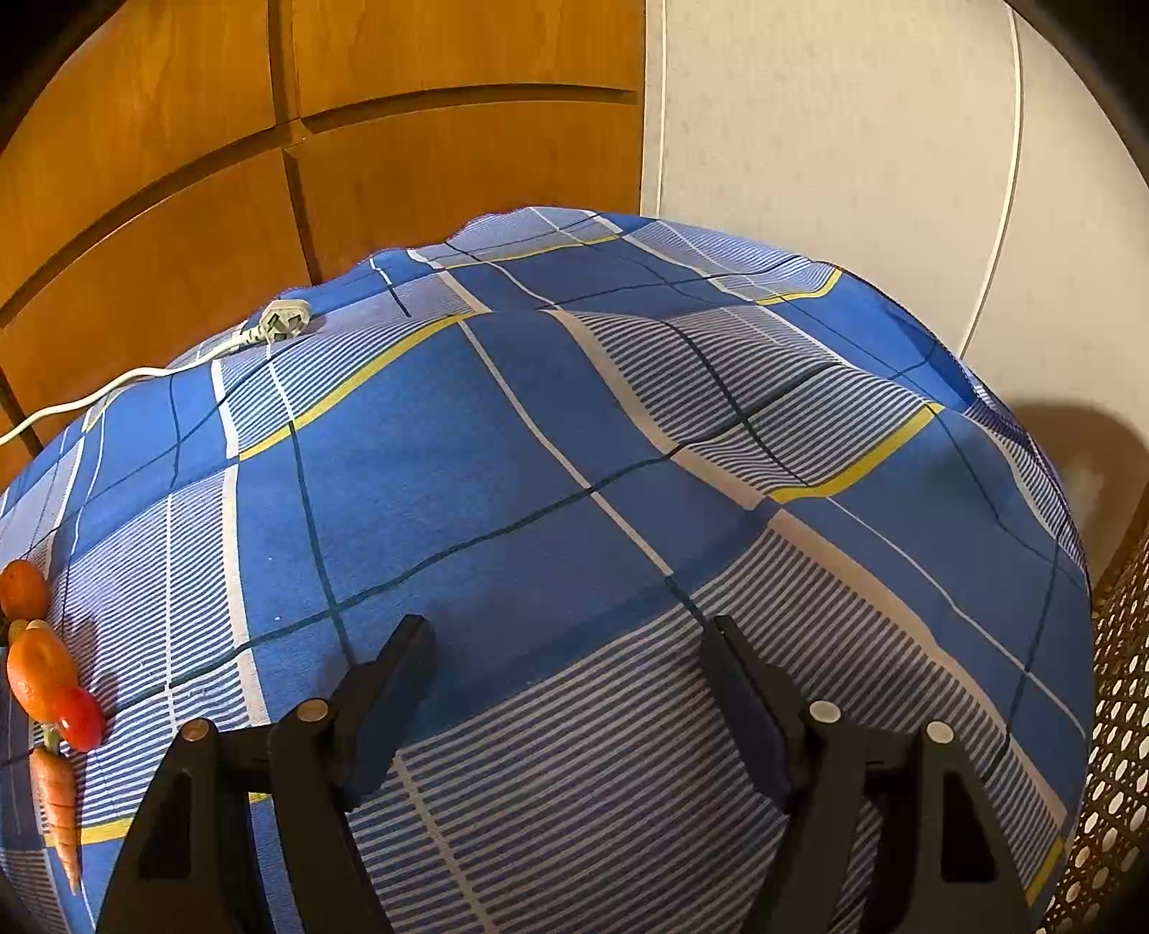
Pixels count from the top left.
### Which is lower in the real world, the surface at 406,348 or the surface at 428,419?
The surface at 428,419.

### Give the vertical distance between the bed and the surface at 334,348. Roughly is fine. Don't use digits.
Two centimetres.

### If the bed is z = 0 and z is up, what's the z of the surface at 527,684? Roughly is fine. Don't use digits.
Zero centimetres.

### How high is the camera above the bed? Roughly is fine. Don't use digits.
Eleven centimetres.

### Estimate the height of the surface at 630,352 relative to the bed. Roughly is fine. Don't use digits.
Two centimetres.

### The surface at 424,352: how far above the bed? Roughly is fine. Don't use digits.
Two centimetres.

